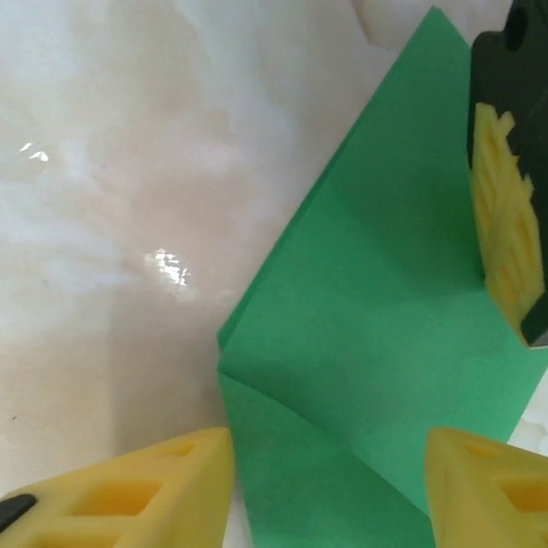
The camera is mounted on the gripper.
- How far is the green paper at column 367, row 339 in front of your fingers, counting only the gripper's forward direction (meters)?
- about 0.026m
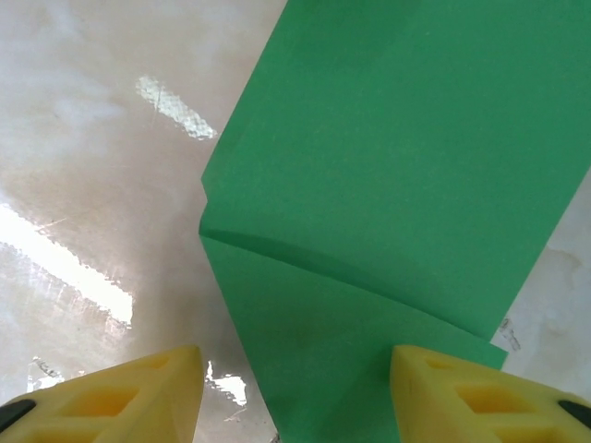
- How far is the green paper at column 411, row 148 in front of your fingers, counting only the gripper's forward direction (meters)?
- about 0.029m
